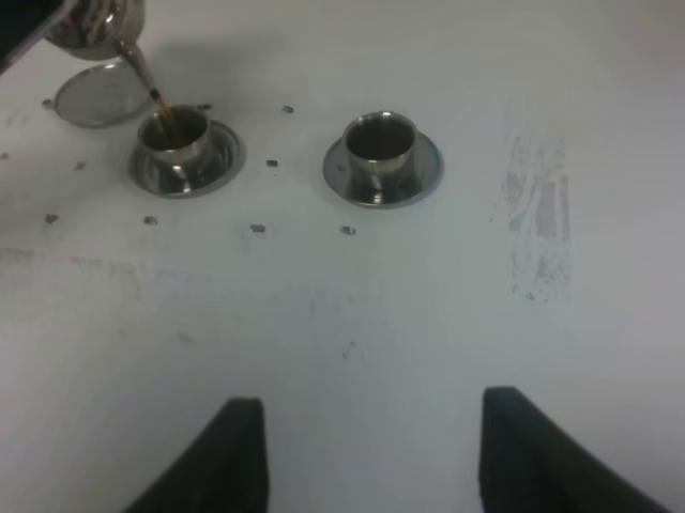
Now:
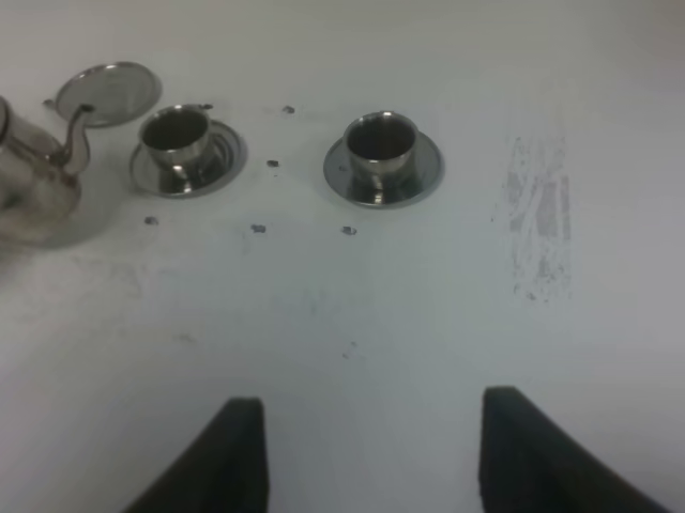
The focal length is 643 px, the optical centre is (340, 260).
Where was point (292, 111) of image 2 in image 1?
[291, 111]
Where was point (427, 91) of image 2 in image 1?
[426, 91]
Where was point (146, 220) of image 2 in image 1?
[145, 220]
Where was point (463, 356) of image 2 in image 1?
[463, 355]
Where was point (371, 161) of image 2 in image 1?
[370, 161]
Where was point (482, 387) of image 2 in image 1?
[482, 387]
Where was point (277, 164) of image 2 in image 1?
[276, 163]
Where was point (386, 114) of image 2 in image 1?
[386, 114]
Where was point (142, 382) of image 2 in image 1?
[141, 381]
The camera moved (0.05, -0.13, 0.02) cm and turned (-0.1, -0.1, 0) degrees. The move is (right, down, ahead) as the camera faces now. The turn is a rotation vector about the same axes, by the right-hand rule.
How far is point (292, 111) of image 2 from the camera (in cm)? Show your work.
Same point in image 1: (291, 111)
Lens distortion: small
Corrected for the turn = (291, 111) rotated by (0.1, 0.1, 0) degrees = (292, 110)
Shift in y = 110 - 111 = -1 px, too small to triangulate
Estimated depth ~ 59.1 cm
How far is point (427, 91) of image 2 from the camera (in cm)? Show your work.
Same point in image 1: (426, 91)
Lens distortion: small
Corrected for the turn = (426, 91) rotated by (0.1, 0.1, 0) degrees = (427, 90)
Shift in y = 90 - 91 = -1 px, too small to triangulate
Estimated depth ~ 59.3 cm
